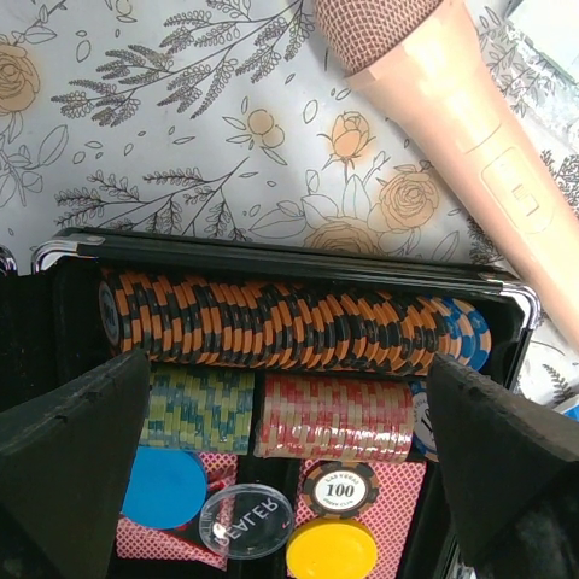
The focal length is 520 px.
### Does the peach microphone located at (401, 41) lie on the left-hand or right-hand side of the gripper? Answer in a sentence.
To center on the peach microphone located at (401, 41), the arm must translate right.

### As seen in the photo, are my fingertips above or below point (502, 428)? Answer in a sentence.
The fingertips appear above point (502, 428) in the photo.

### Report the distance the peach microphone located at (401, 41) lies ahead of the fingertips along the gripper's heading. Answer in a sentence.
The remaining forward travel before the fingers are even with the peach microphone located at (401, 41) is 0.087 m.

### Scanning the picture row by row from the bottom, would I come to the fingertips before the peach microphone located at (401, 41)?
Yes.

